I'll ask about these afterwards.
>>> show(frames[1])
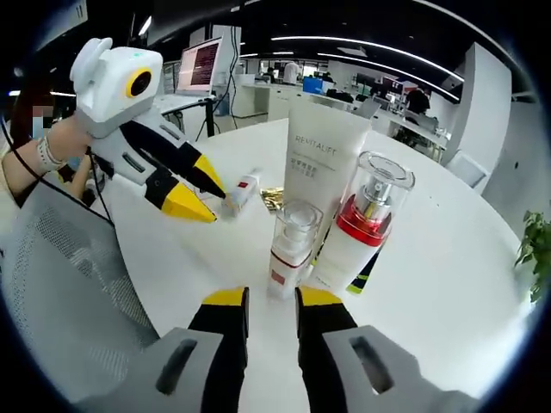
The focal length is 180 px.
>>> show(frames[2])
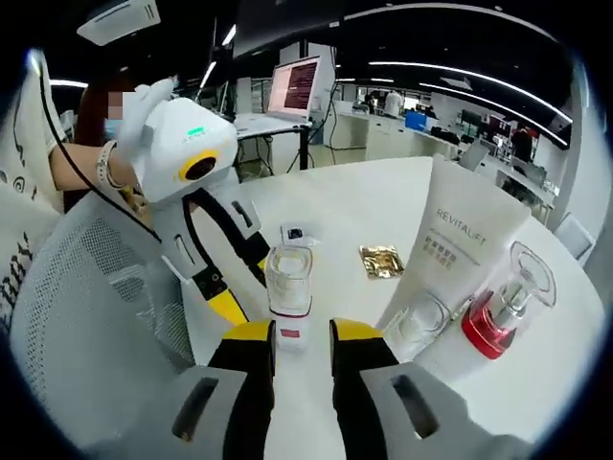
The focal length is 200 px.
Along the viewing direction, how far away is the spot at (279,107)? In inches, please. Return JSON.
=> {"result_in": 26.7}
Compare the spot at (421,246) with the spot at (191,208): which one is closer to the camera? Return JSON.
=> {"result": "spot at (421,246)"}
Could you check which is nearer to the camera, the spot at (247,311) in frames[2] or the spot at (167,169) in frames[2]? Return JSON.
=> {"result": "spot at (167,169) in frames[2]"}
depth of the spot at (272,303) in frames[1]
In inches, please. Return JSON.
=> {"result_in": 7.3}
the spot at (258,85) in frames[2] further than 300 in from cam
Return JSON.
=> {"result": false}
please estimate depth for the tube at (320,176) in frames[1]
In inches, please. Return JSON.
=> {"result_in": 4.8}
